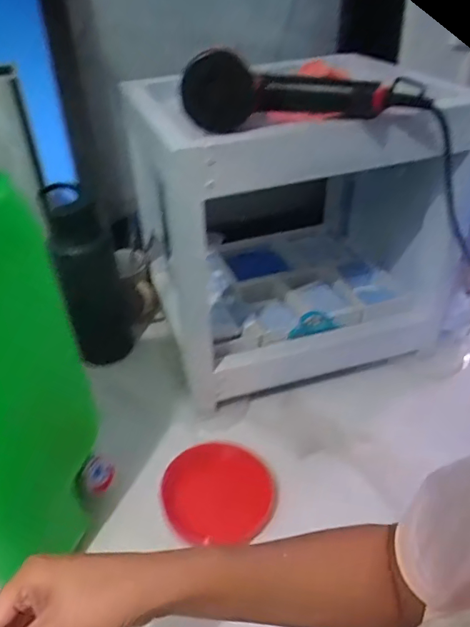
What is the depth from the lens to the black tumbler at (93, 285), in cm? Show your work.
Edge pixels: (61, 183), (115, 363)
Physical size parallel to the image plane: about 27.0 cm
Size in pixels = sqrt((115 - 61)^2 + (363 - 183)^2) = 188 px
Focal length: about 500 px
Depth = focal length * physical size / size in pixels = 500 * 27.0 / 188 = 71.8 cm
